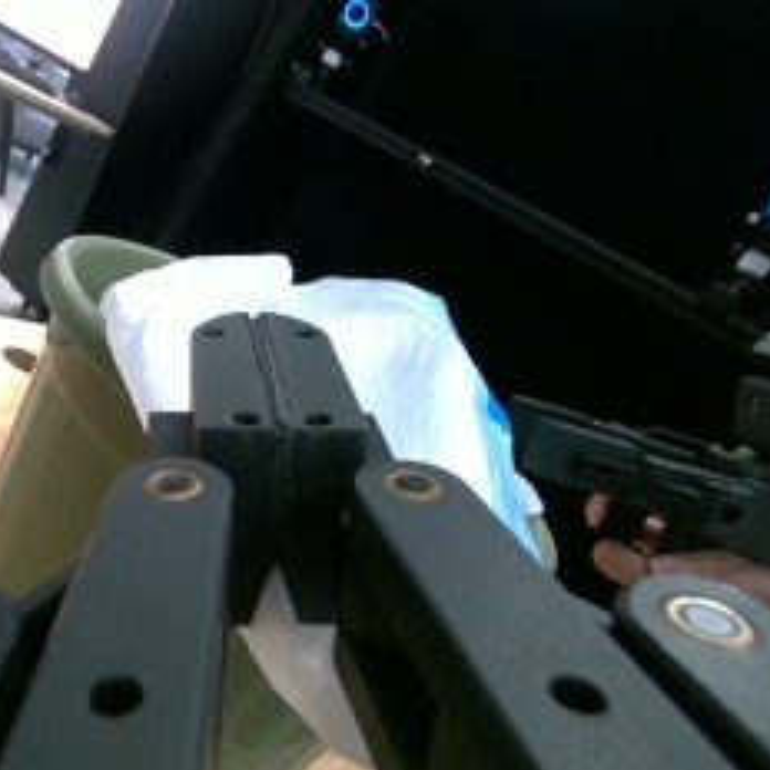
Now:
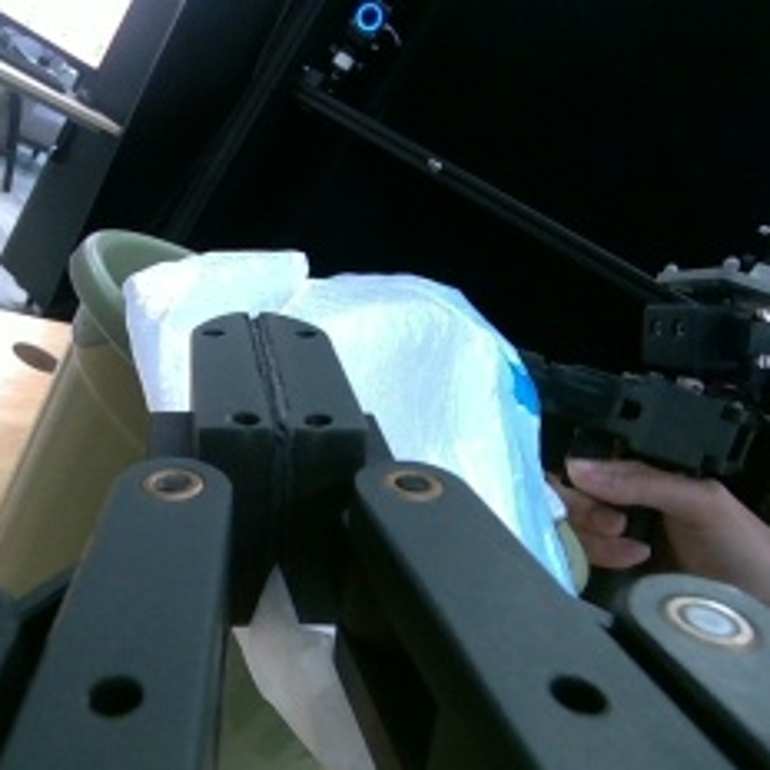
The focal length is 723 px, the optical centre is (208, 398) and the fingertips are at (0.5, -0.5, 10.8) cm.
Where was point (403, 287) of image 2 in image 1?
[387, 295]
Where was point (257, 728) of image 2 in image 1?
[239, 716]
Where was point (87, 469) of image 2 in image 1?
[59, 471]
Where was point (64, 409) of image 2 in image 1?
[38, 412]
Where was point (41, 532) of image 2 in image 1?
[18, 534]
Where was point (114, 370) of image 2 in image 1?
[81, 373]
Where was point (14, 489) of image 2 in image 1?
out of view
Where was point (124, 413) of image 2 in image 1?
[93, 416]
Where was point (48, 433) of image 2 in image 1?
[24, 435]
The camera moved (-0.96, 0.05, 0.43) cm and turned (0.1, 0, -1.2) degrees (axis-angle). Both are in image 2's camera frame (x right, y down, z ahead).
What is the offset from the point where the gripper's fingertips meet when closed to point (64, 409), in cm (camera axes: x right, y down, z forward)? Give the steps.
In image 1: (38, 412)
Lens distortion: small
With the camera's turn undone = (38, 412) rotated by (-0.1, 0, 1.2) degrees = (38, 410)
Disparity in x = 38 − 64 = -26 px
Pixels from centre = 38 − 208 = -170 px
Depth = (focal length × move right − pixels from centre × move ahead) ÷ disparity = (723 × (-0.96) − (-170) × 0.43) ÷ (-26) = (-694.08 − (-73.1)) ÷ (-26) = -620.98 ÷ (-26) = 23.9 cm
Right of the camera = (x − centre x) × depth ÷ focal length = (64 − 208) × 23.9 ÷ 723 = -4.8 cm
Down from the camera = (y − centre y) × depth ÷ focal length = (409 − 398) × 23.9 ÷ 723 = 0.4 cm
Offset = (right, down, depth) − fingertips = (-4.8, 0.4, 23.9) − (0.5, -0.5, 10.8) = (-5.3, 0.9, 13.1) cm
Between the fingers? no
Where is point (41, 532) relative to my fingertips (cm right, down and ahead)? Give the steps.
In image 1: (18, 534)
Lens distortion: small
With the camera's turn undone = (18, 534) rotated by (-0.1, 0, 1.2) degrees = (15, 531)
Disparity in x = 15 − 41 = -26 px
Pixels from centre = 15 − 208 = -193 px
Depth = (focal length × move right − pixels from centre × move ahead) ÷ disparity = (723 × (-0.96) − (-193) × 0.43) ÷ (-26) = (-694.08 − (-82.99)) ÷ (-26) = -611.09 ÷ (-26) = 23.5 cm
Right of the camera = (x − centre x) × depth ÷ focal length = (41 − 208) × 23.5 ÷ 723 = -5.4 cm
Down from the camera = (y − centre y) × depth ÷ focal length = (532 − 398) × 23.5 ÷ 723 = 4.4 cm
Offset = (right, down, depth) − fingertips = (-5.4, 4.4, 23.5) − (0.5, -0.5, 10.8) = (-5.9, 4.9, 12.7) cm
Between the fingers? no
